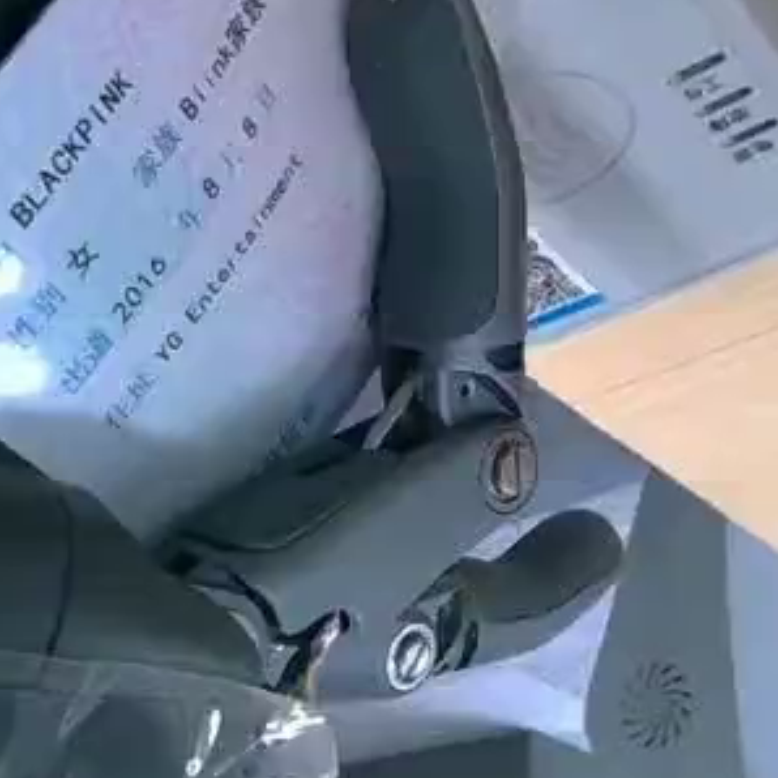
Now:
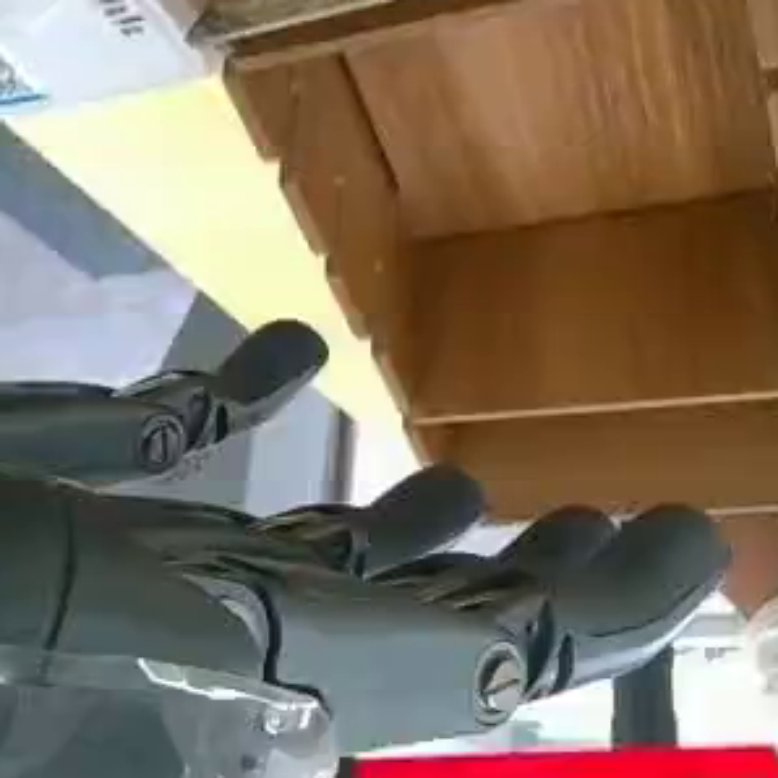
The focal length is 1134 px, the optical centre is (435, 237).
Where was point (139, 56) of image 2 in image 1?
[774, 190]
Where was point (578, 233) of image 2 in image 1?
out of view
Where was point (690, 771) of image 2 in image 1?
out of view
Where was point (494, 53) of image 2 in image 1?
out of view
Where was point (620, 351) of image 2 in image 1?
out of view
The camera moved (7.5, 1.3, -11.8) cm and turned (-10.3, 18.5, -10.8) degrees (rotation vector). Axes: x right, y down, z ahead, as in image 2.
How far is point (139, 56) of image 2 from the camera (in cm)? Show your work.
Match in image 1: (774, 190)
Lens distortion: small
With the camera's turn undone = (774, 190) rotated by (10.3, -18.5, 10.8) degrees = (424, 17)
Parallax in x = 424 − 139 = 285 px
Pixels from centre = 424 − 435 = -11 px
Depth = (focal length × move right − pixels from centre × move ahead) / parallax = (1134 × 7.5 − (-11) × (-11.8)) / 285 = (8505 − 129.8) / 285 = 8375.2 / 285 = 29.4 cm
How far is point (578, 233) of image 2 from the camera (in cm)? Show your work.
Match in image 1: out of view, so can't triangulate
Depth ≈ 28.1 cm
